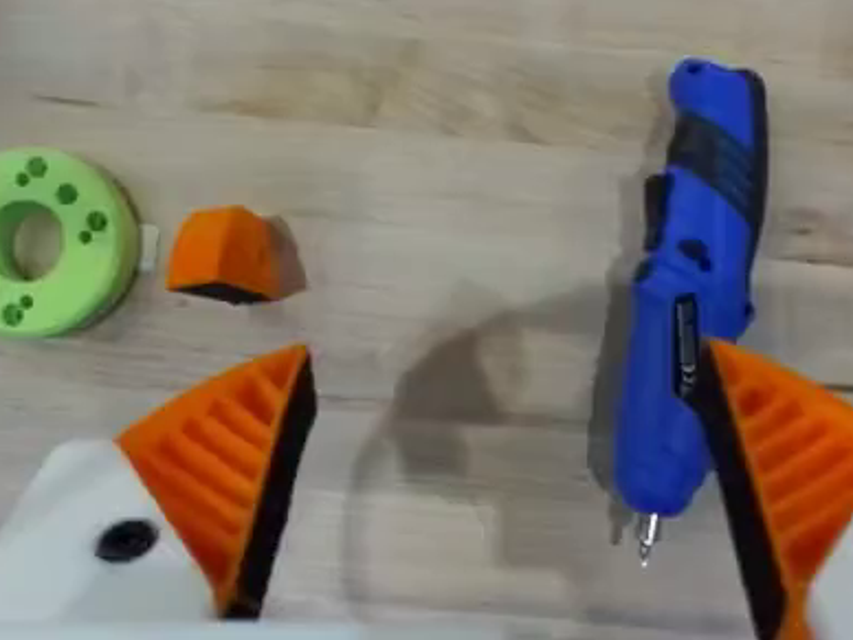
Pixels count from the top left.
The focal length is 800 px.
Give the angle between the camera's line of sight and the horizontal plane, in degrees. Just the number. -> 84
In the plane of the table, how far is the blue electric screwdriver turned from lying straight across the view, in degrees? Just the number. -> 82
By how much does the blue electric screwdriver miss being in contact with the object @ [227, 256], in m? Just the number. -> 0.157
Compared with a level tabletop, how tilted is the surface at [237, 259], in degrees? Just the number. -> 87
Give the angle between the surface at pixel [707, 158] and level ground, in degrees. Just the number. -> 14
